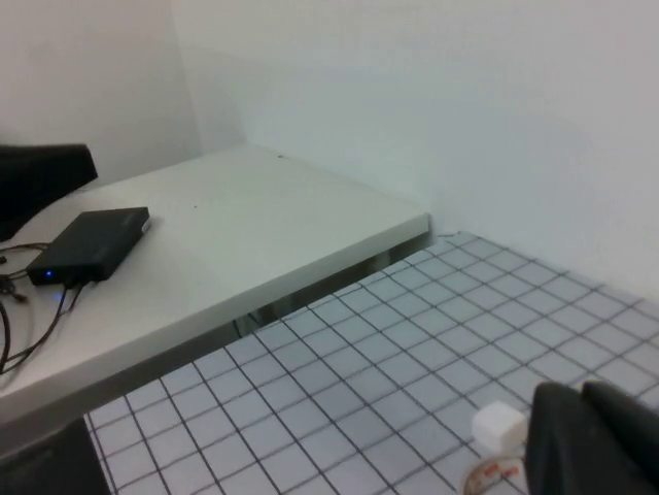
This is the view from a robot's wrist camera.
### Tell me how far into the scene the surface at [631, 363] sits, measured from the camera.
51.4cm

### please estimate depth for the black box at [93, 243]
78.0cm

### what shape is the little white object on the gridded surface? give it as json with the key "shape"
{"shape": "cube"}

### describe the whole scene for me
a pale surface marked with dark grid lines sits in front of a plain white wall, with a small white block and part of a round object near the bottom right. to the left is a raised white slab like a tabletop, with a flat black box on it that has cables and a small blue light. dark parts, likely the gripper's, show at the edges of the view.

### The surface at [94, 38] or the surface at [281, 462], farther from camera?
The surface at [94, 38]

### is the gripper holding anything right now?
no, it doesn't look like it's holding anything.

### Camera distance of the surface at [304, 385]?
55.0cm

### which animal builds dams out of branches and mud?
beavers build dams out of branches and mud.

